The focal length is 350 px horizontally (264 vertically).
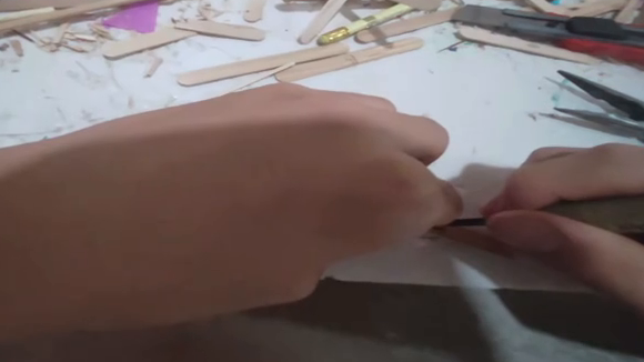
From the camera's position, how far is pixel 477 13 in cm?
20.6

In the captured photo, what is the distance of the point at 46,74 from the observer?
0.125 m

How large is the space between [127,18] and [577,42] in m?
0.258

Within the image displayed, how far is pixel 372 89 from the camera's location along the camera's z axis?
0.176m

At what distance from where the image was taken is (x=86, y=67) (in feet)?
0.427

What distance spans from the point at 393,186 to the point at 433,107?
129mm

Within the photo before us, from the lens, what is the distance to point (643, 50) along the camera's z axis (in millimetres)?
228

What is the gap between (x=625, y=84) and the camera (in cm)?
24.0

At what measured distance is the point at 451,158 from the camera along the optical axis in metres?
0.189

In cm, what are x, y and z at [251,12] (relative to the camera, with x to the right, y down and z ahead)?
(-3.4, -11.5, 15.7)

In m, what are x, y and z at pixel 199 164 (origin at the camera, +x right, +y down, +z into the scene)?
(-0.027, -0.004, 0.075)

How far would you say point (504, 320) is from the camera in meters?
0.194

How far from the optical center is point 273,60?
161 mm

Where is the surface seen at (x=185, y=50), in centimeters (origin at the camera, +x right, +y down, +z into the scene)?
(-6.4, -8.1, 14.5)
